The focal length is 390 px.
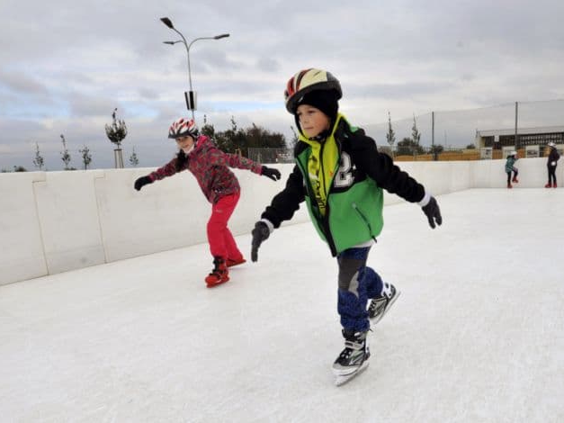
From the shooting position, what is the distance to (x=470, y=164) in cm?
1434

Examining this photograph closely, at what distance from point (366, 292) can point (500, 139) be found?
54.3 feet

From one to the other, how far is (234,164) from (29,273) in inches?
96.3

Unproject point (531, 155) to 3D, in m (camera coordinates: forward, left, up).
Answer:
(15.25, -9.72, 2.20)

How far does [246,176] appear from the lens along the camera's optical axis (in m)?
6.36

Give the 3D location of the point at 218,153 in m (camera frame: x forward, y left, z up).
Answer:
(3.69, 0.60, 0.55)

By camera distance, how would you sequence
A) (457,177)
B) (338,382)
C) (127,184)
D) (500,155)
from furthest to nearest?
1. (500,155)
2. (457,177)
3. (127,184)
4. (338,382)

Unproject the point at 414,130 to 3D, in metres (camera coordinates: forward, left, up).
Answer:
(17.26, -5.83, 3.55)

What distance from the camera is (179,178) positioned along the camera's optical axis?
547 centimetres

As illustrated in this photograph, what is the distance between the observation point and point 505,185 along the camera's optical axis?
543 inches

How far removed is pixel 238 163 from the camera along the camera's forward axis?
377cm

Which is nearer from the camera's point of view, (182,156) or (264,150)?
(182,156)

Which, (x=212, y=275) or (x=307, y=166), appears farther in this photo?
(x=212, y=275)

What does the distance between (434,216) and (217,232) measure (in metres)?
2.11

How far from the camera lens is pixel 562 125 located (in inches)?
719

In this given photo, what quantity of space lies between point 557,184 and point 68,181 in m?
14.2

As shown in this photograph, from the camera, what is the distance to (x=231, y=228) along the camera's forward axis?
6.07 metres

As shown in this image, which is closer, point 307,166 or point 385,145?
point 307,166

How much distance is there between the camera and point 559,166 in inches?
504

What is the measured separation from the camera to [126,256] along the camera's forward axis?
4889mm

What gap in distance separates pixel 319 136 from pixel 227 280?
2122 millimetres

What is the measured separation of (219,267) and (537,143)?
16.9m

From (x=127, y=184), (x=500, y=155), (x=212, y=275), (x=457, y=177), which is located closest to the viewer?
(x=212, y=275)
